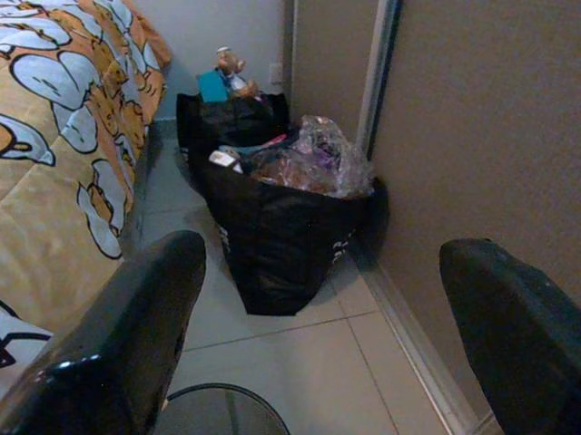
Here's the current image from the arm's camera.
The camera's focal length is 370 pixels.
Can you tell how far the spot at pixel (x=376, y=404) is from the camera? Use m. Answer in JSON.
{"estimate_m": 0.746}
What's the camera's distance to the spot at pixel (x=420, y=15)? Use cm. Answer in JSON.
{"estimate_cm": 67.9}
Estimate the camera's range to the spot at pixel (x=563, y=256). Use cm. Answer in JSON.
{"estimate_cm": 46.5}
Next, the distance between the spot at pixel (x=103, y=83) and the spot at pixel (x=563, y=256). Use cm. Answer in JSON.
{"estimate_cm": 86.2}
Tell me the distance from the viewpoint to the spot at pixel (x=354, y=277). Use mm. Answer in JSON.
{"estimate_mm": 988}
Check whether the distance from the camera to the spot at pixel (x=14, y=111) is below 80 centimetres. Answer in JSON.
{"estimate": true}
